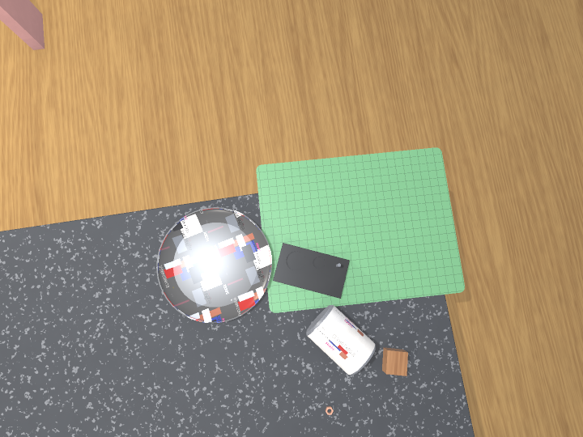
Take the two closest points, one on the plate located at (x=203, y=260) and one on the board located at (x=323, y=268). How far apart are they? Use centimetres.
1 cm
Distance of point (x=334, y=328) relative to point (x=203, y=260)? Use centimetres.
28 cm
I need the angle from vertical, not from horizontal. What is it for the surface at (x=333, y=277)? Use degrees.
90°
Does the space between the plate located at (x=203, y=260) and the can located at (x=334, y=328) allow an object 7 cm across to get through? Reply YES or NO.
YES
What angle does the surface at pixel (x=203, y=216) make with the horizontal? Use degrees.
22°
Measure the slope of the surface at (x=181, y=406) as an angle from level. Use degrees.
0°
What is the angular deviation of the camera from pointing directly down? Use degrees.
9°
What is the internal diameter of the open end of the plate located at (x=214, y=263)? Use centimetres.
22 cm
